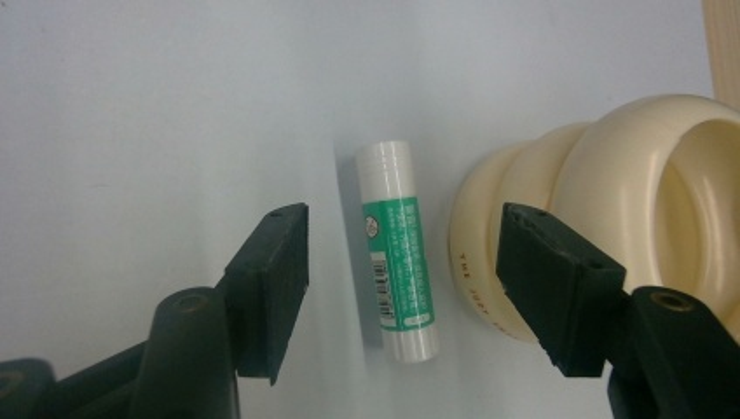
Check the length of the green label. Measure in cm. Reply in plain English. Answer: around 5.5 cm
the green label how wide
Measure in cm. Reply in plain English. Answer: The green label: about 2.2 cm.
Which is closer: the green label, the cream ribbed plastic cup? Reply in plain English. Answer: The cream ribbed plastic cup, I think.
